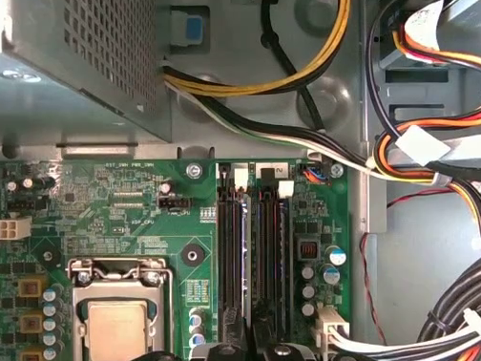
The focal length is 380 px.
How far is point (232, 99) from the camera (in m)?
0.20
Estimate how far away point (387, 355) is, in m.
0.15
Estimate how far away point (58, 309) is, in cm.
19.1
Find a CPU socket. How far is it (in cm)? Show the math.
Pixel: (118, 329)
Opposite edges: (72, 322), (172, 317)
Size in the image = sqrt((172 - 72)^2 + (322 - 317)^2) = 100 px
Physical size ≈ 5.0 cm
Distance from the camera = focal length * physical size / size in the image = 380 * 5.0 / 100 = 19.0 cm
